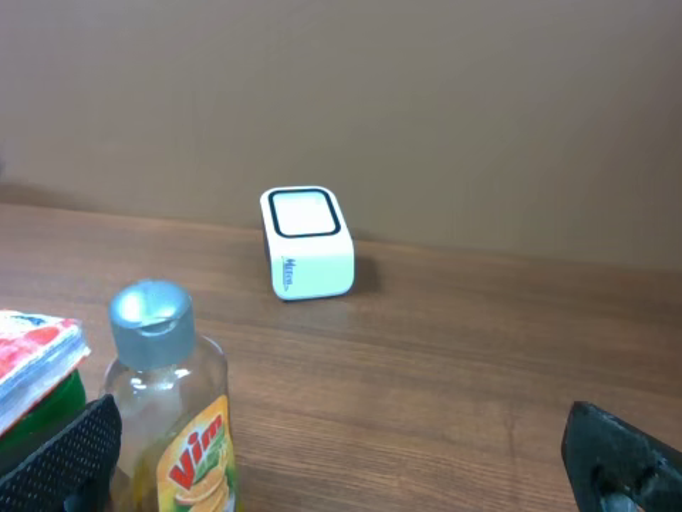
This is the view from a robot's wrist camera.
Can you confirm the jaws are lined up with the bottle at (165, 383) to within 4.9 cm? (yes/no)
No

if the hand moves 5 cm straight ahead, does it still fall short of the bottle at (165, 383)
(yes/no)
Yes

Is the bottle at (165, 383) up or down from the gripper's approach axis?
Down

